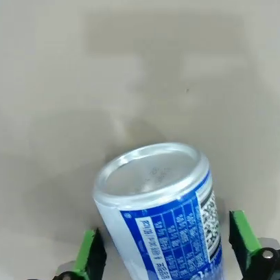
### Depth order question: does the spot at pixel column 203, row 117 come after the can @ column 163, row 217 going away from the camera? (Y/N)
Y.

### Say the depth of the spot at pixel column 38, row 259. Roughly is fine. Spell it out.
Sixteen centimetres.

### How far does the spot at pixel column 234, row 265 lie from the point of view of this shot? Roughly is fine. Spell it out.
Sixteen centimetres.

### Which is at less depth: the spot at pixel column 247, row 208 or the spot at pixel column 141, row 19?
The spot at pixel column 141, row 19.

### Depth estimate for the spot at pixel column 44, row 31, please. Roughly is fine. Spell it out.
Eleven centimetres.

### Depth to the spot at pixel column 33, row 112, please. Roughly is fine. Spell it out.
Twelve centimetres.

### Tell me the distance between the spot at pixel column 141, row 19 and the can @ column 163, row 217. Roughly is fine. Spell it out.
Nine centimetres.

